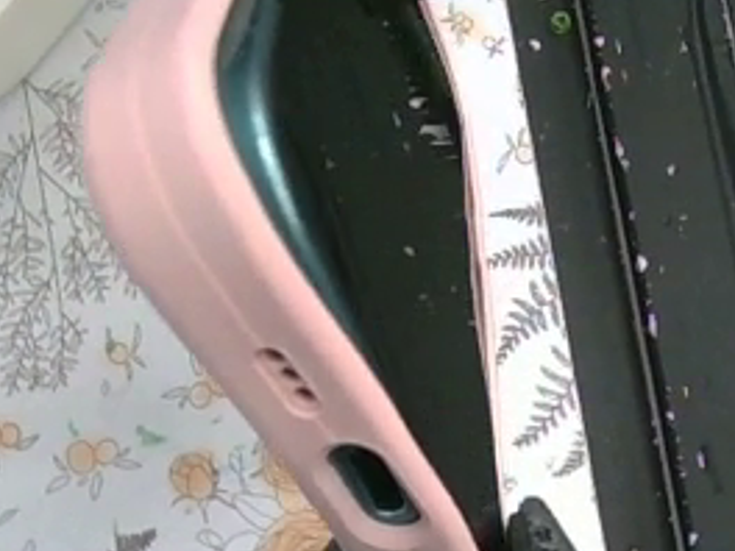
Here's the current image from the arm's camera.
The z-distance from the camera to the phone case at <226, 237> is 3 inches.
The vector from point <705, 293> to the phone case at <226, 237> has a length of 15 inches.
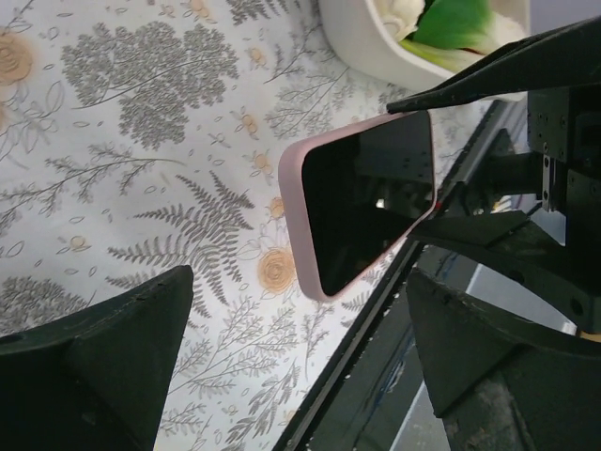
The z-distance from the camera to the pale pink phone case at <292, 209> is 6 inches.
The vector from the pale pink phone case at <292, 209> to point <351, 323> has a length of 11 inches.
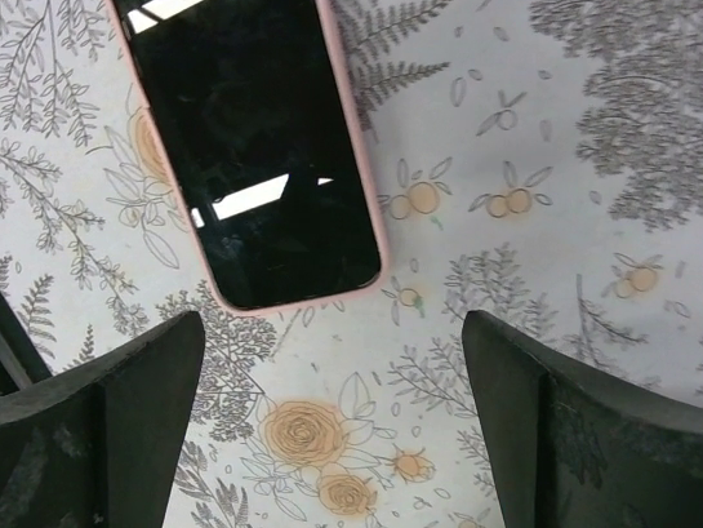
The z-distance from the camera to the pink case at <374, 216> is 8 inches.
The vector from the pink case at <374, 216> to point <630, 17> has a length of 4 inches.
